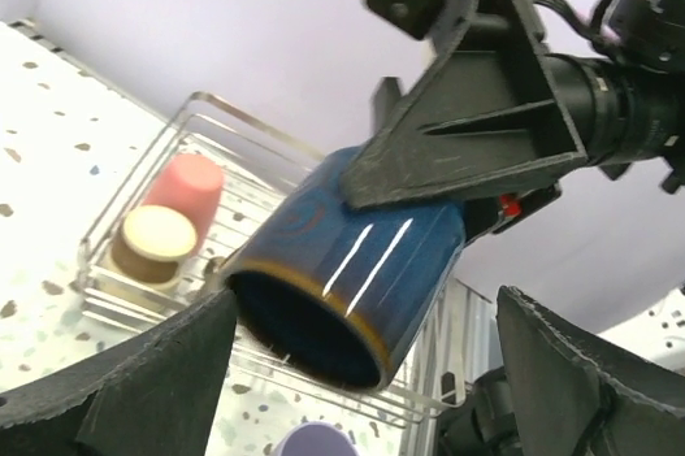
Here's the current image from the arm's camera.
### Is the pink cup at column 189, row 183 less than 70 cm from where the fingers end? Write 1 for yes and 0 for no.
1

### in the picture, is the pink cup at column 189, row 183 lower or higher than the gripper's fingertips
higher

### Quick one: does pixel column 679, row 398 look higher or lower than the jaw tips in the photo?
lower

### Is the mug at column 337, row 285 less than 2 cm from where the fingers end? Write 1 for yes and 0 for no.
1

